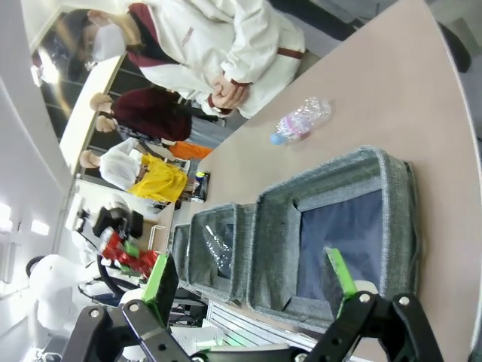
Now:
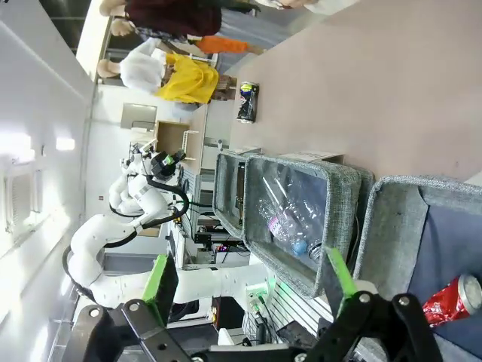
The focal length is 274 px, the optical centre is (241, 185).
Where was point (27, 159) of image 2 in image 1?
[4, 228]
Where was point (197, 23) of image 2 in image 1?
[170, 127]
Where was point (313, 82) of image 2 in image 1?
[242, 161]
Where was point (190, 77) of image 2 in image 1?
[161, 177]
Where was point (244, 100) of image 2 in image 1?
[198, 184]
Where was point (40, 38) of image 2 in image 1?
[33, 118]
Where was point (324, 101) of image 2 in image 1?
[247, 172]
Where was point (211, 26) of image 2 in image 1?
[182, 131]
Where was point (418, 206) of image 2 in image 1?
[295, 215]
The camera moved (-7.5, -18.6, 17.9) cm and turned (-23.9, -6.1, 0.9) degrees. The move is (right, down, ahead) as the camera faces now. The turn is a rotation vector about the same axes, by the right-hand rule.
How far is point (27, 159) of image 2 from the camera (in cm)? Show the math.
In image 1: (4, 228)
Lens distortion: too large to triangulate
Estimated depth ≈ 229.7 cm
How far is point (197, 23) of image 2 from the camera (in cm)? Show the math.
In image 1: (170, 127)
Lens distortion: too large to triangulate
Estimated depth ≈ 178.5 cm
